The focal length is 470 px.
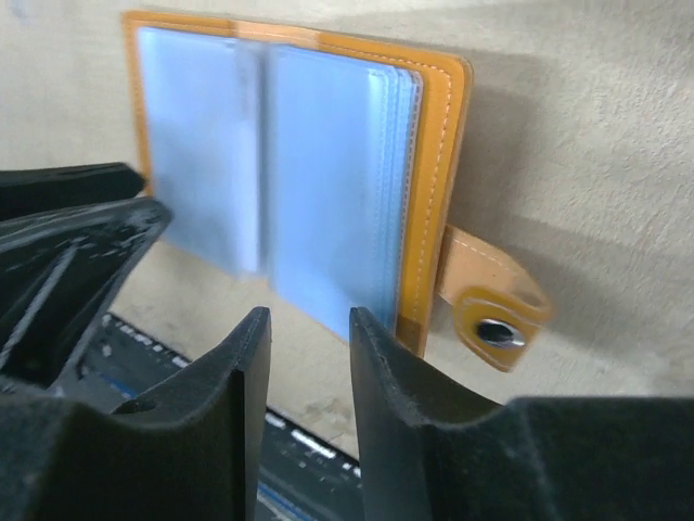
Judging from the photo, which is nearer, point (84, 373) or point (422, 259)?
point (422, 259)

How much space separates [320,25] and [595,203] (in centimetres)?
9.8

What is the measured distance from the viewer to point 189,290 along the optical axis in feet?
0.809

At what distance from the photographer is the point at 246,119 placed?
0.166 metres

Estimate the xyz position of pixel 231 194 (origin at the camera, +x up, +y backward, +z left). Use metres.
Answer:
(0.026, -0.184, 0.046)

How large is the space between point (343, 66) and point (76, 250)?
0.107 metres

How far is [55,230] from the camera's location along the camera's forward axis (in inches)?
5.75

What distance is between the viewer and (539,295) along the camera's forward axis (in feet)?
0.360

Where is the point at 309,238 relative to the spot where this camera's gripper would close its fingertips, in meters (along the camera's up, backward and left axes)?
(0.025, -0.014, 0.001)

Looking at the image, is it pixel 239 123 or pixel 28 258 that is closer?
pixel 28 258

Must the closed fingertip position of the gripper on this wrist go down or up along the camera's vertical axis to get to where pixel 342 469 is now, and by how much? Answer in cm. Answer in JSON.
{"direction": "down", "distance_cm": 8.6}

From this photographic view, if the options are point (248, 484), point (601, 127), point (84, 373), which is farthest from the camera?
point (84, 373)

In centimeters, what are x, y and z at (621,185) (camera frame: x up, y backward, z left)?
(1.9, -12.5, -7.0)

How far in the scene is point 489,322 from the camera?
0.377ft

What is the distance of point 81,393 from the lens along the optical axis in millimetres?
364

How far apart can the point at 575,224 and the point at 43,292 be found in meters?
0.168

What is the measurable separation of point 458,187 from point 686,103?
5.8 centimetres

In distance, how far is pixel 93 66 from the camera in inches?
8.54

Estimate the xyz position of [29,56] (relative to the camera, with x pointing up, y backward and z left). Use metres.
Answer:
(0.110, -0.242, 0.171)

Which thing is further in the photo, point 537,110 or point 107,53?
point 107,53

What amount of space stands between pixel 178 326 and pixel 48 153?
0.428 ft

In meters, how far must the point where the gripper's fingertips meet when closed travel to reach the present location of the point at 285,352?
0.081

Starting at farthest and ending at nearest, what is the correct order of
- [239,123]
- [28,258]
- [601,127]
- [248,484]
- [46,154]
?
[46,154], [239,123], [28,258], [601,127], [248,484]

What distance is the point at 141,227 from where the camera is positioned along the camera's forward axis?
0.556 ft

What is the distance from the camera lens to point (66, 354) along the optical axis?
167 mm

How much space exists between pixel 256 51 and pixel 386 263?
83 mm

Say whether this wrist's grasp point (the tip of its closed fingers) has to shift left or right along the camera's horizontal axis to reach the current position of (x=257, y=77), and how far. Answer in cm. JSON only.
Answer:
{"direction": "left", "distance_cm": 1.8}
